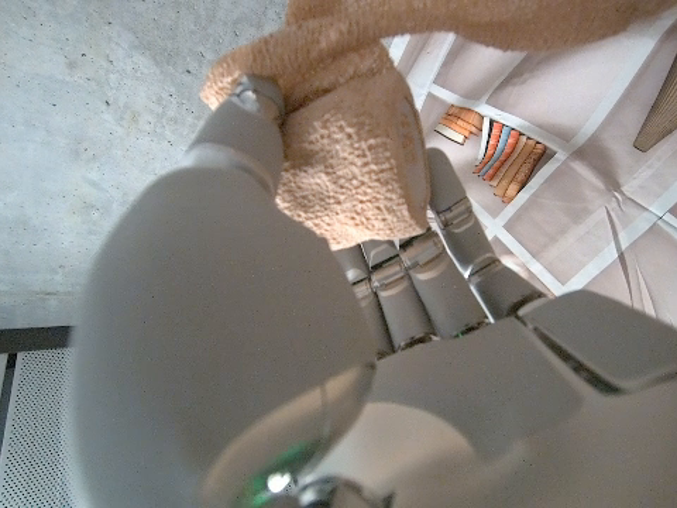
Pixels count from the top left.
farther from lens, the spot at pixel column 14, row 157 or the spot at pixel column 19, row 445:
the spot at pixel column 19, row 445
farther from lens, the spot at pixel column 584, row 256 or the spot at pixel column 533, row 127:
the spot at pixel column 533, row 127
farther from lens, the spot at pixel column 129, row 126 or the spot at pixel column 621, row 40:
the spot at pixel column 129, row 126
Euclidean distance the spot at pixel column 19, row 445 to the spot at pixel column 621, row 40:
65.4 inches
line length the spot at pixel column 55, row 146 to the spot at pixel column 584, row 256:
44.2 inches
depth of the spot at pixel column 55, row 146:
32.2 inches
